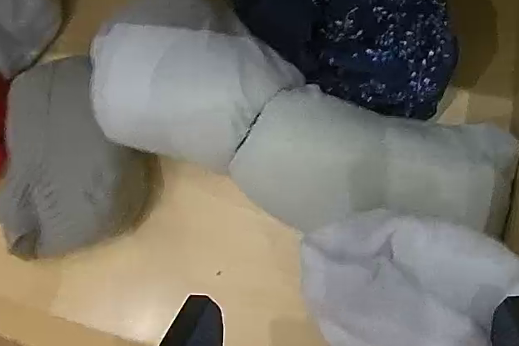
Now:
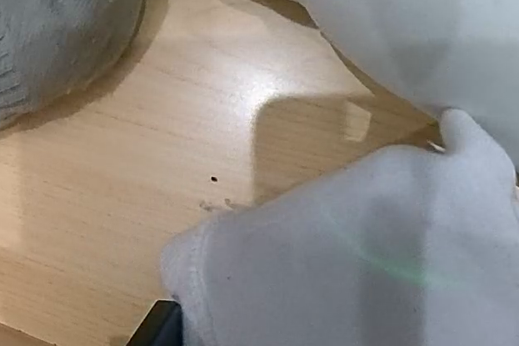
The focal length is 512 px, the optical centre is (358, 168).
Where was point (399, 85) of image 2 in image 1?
[289, 226]
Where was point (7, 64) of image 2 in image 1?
[81, 217]
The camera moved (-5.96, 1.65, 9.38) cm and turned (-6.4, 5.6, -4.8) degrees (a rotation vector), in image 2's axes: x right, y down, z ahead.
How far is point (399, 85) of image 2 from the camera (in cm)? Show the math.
Same point in image 1: (289, 226)
Lens distortion: small
Corrected for the turn = (289, 226) rotated by (6.4, -5.6, 4.8) degrees = (235, 161)
Shift in x = 235 - 399 = -164 px
Pixels from centre = 235 - 358 = -123 px
Depth = (focal length × move right - pixels from centre × move ahead) / shift = (512 × (-5.96) - (-123) × 9.38) / (-164) = (-3051.52 - (-1153.74)) / (-164) = -1897.78 / (-164) = 11.6 cm
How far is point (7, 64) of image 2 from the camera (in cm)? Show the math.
Same point in image 1: (81, 217)
Lens distortion: too large to triangulate
Estimated depth ≈ 11.6 cm
